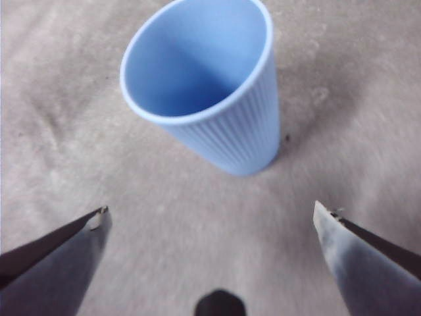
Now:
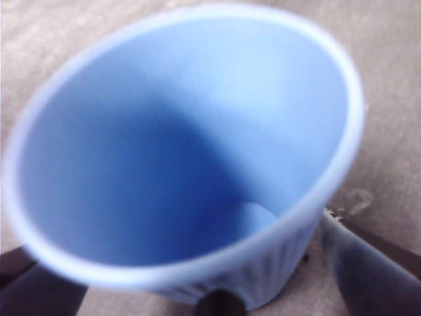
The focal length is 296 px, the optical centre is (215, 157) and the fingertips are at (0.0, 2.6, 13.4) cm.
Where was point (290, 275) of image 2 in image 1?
[277, 147]
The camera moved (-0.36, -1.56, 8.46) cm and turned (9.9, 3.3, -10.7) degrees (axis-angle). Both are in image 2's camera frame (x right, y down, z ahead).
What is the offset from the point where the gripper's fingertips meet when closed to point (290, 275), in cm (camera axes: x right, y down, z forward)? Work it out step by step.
In image 1: (277, 147)
Lens distortion: small
Without the rotation = (277, 147) rotated by (-9.9, -3.3, 10.7) degrees = (256, 208)
Shift in y = 208 − 275 = -67 px
Pixels from centre = 208 − 157 = 51 px
Depth = (focal length × move down − pixels from centre × move ahead) ÷ shift = (296 × (-1.56) − 51 × 8.46) ÷ (-67) = (-461.76 − 431.46) ÷ (-67) = -893.22 ÷ (-67) = 13.3 cm
Right of the camera = (x − centre x) × depth ÷ focal length = (290 − 215) × 13.3 ÷ 296 = 3.4 cm
Down from the camera = (y − centre y) × depth ÷ focal length = (275 − 157) × 13.3 ÷ 296 = 5.3 cm
From the fingertips = (right, down, depth) − fingertips = (3.4, 5.3, 13.3) − (0.0, 2.6, 13.4) = (3.4, 2.7, -0.1) cm
Would closing now pinch that exact spot? no
